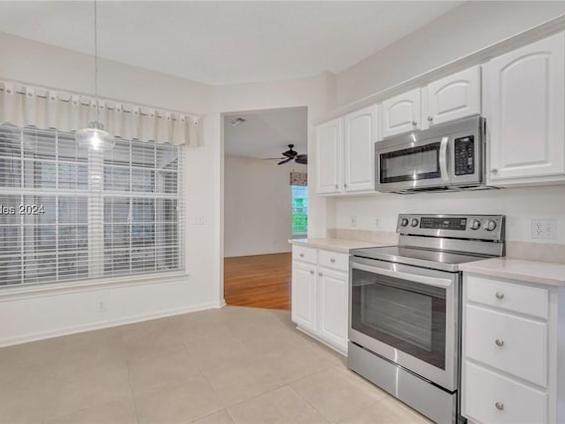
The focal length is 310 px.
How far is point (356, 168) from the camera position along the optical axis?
282 cm

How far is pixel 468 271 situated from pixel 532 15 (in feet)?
5.66

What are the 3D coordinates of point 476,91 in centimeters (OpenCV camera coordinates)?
(122, -76, 190)

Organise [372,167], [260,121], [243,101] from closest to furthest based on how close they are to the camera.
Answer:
[372,167] < [243,101] < [260,121]

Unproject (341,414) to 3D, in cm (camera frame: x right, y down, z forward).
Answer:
(36, 123, 185)

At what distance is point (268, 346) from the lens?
2.79 meters

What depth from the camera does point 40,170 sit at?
3012 mm

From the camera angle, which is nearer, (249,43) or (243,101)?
(249,43)

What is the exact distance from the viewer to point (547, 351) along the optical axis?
1.38 meters

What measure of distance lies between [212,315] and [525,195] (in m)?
3.23

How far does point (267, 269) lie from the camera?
654 cm

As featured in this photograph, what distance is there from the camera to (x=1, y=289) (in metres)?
2.85

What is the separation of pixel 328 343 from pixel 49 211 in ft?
9.84

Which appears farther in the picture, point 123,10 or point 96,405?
point 123,10

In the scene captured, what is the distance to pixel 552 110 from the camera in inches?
61.8

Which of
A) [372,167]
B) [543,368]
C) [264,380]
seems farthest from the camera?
[372,167]

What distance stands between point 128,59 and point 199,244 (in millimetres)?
2226

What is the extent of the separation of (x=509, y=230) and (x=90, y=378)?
3115 millimetres

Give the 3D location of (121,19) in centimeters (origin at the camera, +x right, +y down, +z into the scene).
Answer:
(-137, -165, 263)

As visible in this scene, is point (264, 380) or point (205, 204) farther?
point (205, 204)

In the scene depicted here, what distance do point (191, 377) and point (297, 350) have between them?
92 centimetres

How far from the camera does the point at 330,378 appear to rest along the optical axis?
2.25 m

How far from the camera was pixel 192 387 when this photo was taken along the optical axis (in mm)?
2139
